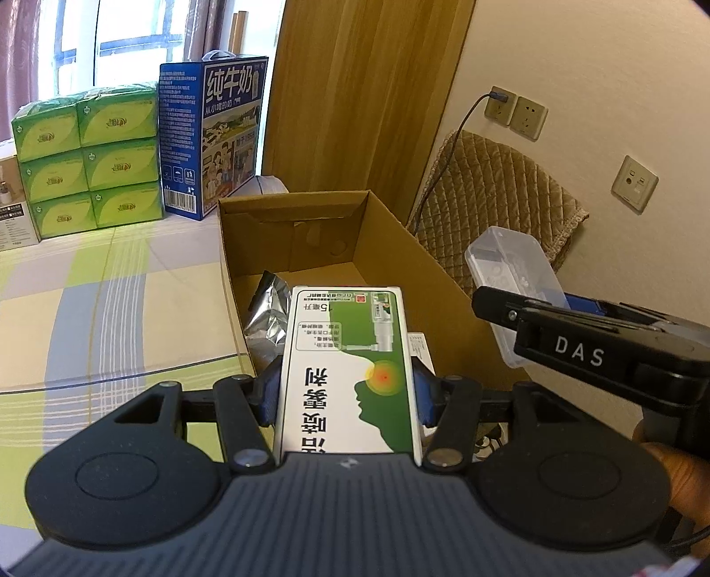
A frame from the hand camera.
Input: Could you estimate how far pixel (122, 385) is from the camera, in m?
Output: 0.298
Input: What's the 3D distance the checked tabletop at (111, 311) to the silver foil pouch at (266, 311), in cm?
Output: 23.3
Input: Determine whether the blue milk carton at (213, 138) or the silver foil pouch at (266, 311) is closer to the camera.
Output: silver foil pouch
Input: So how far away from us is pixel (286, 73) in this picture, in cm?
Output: 57.6
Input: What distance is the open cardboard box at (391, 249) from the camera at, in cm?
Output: 43.0
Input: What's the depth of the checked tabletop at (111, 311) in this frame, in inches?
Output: 14.3
